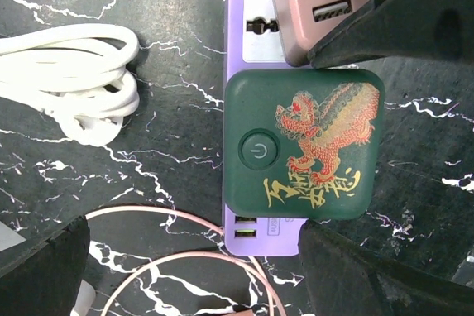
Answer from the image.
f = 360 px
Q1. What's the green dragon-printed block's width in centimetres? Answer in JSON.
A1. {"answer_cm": 5.5}

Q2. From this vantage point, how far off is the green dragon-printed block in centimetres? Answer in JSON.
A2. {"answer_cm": 12.6}

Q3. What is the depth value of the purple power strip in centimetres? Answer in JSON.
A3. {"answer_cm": 17.5}

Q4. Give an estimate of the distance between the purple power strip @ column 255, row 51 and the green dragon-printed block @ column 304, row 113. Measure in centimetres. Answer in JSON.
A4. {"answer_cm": 6.4}

